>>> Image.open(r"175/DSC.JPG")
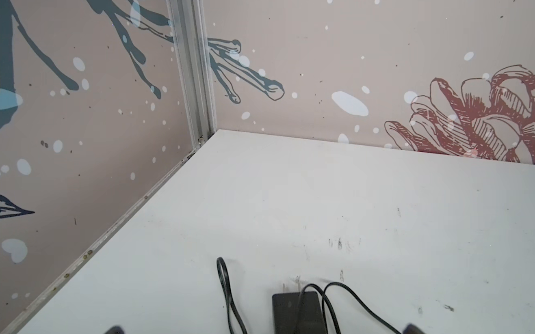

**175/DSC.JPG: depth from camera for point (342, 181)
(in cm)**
36.7

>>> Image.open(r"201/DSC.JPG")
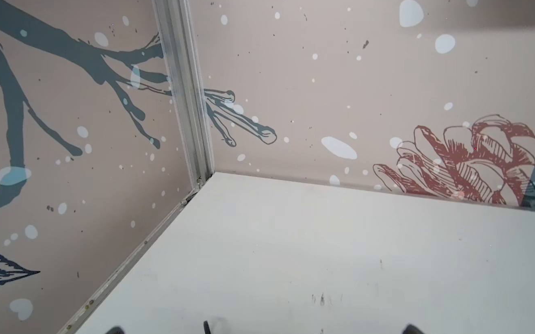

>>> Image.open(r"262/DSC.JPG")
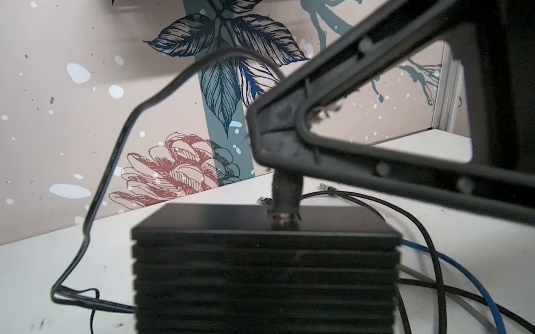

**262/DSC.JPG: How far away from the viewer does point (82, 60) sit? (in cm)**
46.8

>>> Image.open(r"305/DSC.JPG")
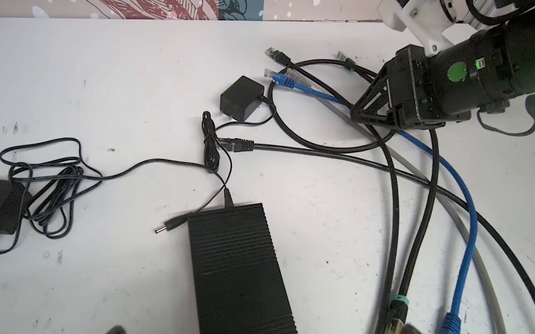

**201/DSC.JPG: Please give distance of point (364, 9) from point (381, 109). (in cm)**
13.7

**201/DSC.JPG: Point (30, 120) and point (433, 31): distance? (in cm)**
50.0

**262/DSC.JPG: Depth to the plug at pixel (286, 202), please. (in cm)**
7.2

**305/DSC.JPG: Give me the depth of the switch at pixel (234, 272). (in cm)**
20.3

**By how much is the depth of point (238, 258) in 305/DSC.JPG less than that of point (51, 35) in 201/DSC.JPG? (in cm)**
8.5

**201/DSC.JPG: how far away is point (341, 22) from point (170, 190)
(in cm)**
38.6

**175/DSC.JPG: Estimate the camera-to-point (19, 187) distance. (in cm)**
25.8

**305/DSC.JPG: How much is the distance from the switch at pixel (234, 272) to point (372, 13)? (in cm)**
64.2

